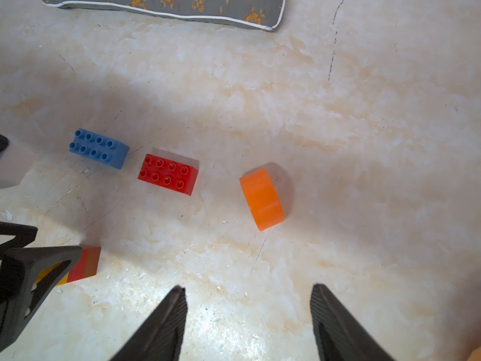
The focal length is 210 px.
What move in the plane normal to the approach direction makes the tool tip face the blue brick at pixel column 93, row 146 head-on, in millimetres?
left: 200 mm, up: 8 mm
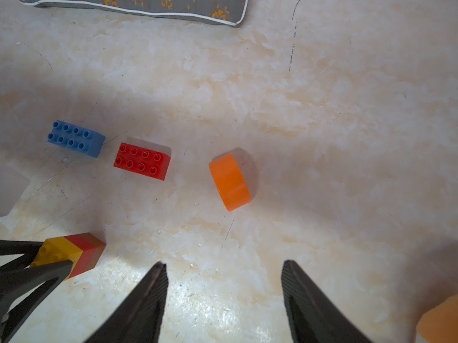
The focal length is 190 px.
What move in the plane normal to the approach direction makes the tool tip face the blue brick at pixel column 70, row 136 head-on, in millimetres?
left: 212 mm, up: 7 mm
